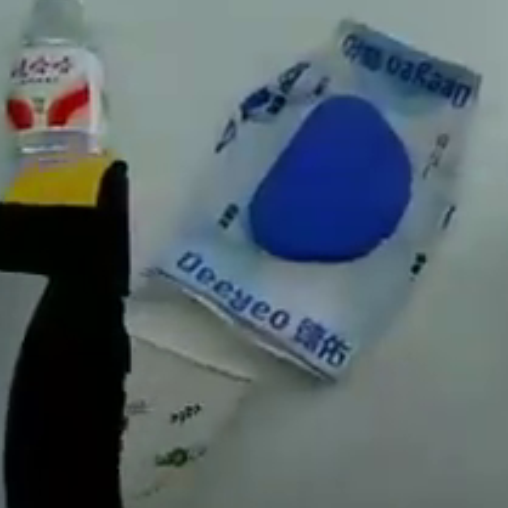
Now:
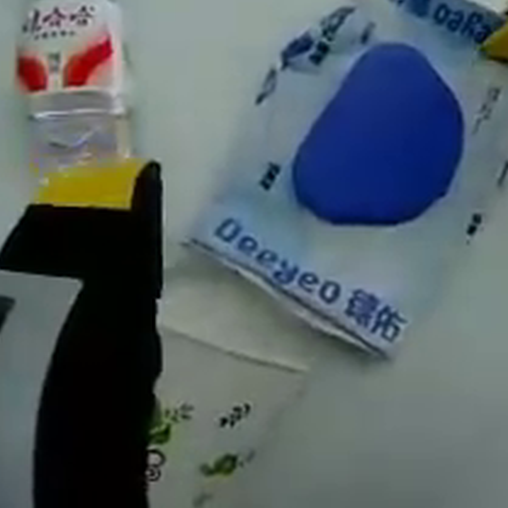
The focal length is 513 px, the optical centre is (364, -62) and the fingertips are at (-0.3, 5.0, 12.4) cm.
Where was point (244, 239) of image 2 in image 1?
[203, 270]
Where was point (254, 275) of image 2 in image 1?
[211, 303]
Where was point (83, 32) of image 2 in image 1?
[65, 79]
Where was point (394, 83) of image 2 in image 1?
[346, 132]
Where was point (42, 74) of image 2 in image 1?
[28, 114]
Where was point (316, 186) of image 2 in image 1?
[270, 225]
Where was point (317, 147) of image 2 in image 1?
[272, 190]
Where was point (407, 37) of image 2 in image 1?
[359, 90]
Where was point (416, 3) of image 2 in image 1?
[369, 57]
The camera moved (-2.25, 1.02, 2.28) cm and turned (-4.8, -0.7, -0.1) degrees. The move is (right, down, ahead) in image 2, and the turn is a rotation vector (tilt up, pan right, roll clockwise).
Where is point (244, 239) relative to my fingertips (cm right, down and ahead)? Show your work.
In image 1: (203, 270)
Lens distortion: too large to triangulate
Depth ~ 18.1 cm
Right of the camera ~ -5.0 cm
Down from the camera ~ 12.4 cm
Offset = (right, down, depth) - fingertips = (-5.0, 12.4, 18.1) - (-0.3, 5.0, 12.4) = (-4.7, 7.4, 5.7) cm
Between the fingers? no
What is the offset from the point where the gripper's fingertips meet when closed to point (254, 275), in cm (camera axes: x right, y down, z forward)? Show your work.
In image 1: (211, 303)
Lens distortion: too large to triangulate
Depth ~ 16.4 cm
Right of the camera ~ -4.3 cm
Down from the camera ~ 13.1 cm
Offset = (right, down, depth) - fingertips = (-4.3, 13.1, 16.4) - (-0.3, 5.0, 12.4) = (-4.0, 8.1, 4.0) cm
Between the fingers? no
